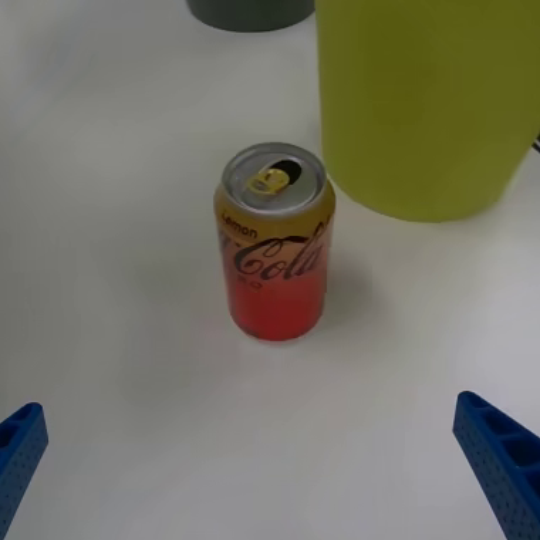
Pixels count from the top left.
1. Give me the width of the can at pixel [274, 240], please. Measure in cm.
6.0 cm
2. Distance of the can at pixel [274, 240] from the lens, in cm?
28.3 cm
